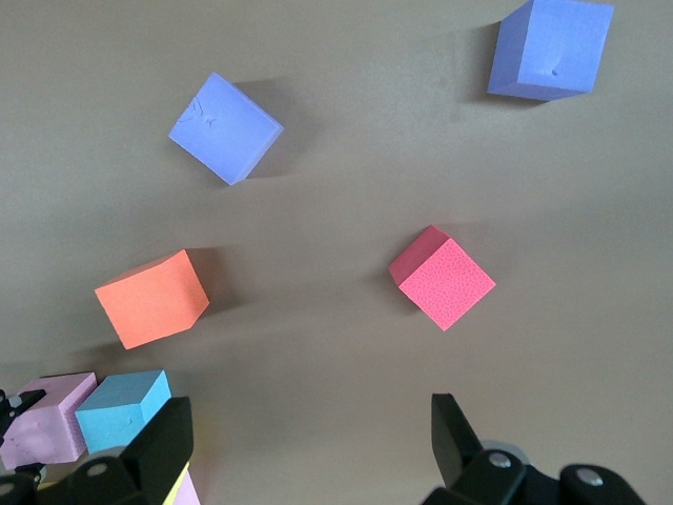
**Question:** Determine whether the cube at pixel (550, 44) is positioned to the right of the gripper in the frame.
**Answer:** yes

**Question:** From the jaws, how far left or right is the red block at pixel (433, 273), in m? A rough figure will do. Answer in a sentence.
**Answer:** Laterally, the red block at pixel (433, 273) lies away from the gripper tips by 0.09 m right.

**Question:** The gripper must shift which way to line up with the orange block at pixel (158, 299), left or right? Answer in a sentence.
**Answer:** In this image, the orange block at pixel (158, 299) sits on the gripper's left.

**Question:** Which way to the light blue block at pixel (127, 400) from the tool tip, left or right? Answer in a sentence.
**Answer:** Relative to my fingers, the light blue block at pixel (127, 400) is on my left.

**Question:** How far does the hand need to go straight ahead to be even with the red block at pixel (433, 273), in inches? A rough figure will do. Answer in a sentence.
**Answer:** The approach-axis offset between the TCP and the red block at pixel (433, 273) is 7 in.

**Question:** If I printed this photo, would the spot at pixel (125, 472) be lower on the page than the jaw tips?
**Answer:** Yes.

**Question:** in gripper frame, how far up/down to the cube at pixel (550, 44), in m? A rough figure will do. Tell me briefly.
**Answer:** You'd move 0.20 m up.

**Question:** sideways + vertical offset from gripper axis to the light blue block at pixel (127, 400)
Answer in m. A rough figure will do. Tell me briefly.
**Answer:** Go 0.18 m left and 0.10 m down.

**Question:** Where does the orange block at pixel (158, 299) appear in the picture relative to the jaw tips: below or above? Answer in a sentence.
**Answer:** In the picture, the orange block at pixel (158, 299) is above the jaw tips.

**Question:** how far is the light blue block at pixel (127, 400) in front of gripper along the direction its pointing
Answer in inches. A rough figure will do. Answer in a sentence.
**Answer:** The forward distance from the fingertips along the approach axis to the light blue block at pixel (127, 400) is 8 in.

